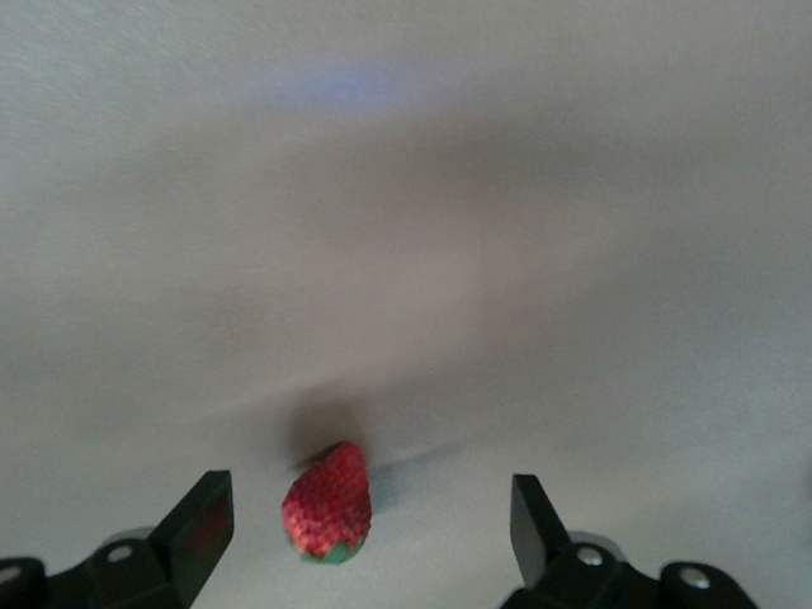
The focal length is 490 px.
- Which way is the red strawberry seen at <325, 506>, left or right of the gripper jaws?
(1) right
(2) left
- (2)
